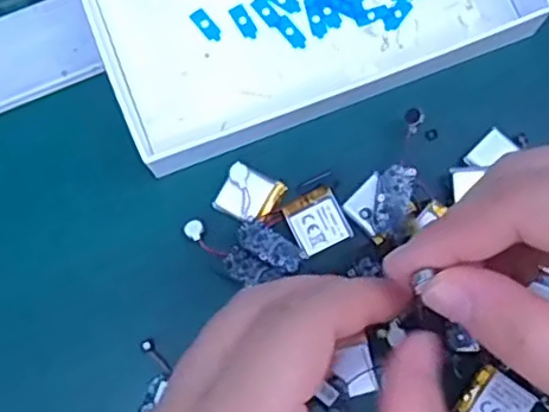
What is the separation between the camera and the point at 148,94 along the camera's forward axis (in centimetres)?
30.1

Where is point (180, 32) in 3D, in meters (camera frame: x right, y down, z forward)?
(-0.040, -0.075, 0.305)

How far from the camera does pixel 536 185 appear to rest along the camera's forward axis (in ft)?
0.579

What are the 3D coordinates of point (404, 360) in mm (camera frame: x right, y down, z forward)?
(36, 42, 194)

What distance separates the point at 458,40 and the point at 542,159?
0.426 ft

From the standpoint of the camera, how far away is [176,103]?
30.0 cm

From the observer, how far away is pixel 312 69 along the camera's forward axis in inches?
11.84

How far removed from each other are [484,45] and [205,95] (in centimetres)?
12.0

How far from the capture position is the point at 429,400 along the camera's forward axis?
19.0cm

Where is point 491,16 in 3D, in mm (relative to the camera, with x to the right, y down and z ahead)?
(94, -83, 303)

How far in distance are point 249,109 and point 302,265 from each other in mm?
70

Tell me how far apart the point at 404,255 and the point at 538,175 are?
41 millimetres

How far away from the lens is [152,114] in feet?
0.983

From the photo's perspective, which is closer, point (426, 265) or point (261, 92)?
point (426, 265)

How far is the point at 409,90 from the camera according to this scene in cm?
32.3

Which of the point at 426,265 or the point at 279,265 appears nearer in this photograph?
the point at 426,265

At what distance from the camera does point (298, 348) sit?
17.7 cm

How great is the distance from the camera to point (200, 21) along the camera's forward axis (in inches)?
12.03

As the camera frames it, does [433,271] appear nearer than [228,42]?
Yes
